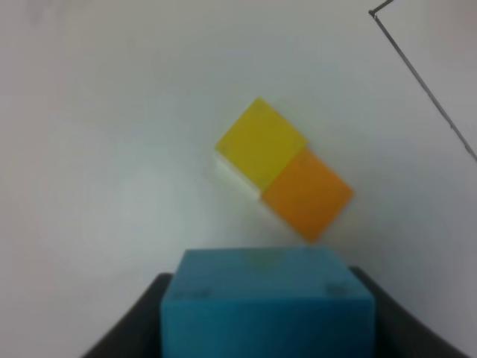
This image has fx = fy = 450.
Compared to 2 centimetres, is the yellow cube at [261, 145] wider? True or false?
true
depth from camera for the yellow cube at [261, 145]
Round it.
27 centimetres
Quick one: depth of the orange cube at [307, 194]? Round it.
28 centimetres
